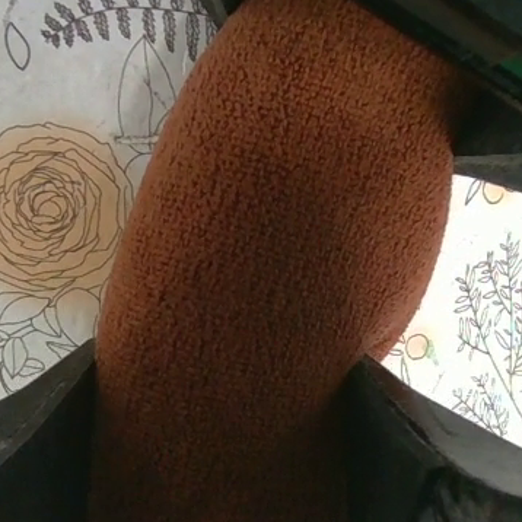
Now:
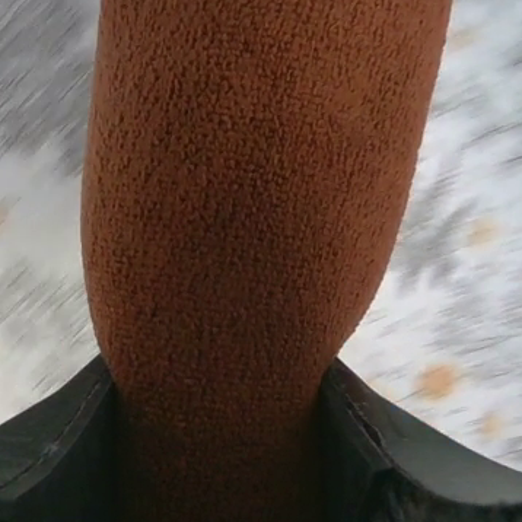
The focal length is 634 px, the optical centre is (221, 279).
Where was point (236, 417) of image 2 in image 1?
moved
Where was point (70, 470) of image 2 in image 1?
on the gripper
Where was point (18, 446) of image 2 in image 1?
on the gripper
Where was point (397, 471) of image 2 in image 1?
on the gripper
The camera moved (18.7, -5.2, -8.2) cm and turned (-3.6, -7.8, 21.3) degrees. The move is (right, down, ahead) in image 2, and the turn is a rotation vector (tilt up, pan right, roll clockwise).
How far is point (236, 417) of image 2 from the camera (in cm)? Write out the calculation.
Match in image 1: it moved, so can't triangulate
Estimated depth ~ 11.3 cm
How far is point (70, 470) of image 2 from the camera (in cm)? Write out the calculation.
Match in image 1: it moves with the camera, so can't triangulate
Estimated depth ~ 8.7 cm
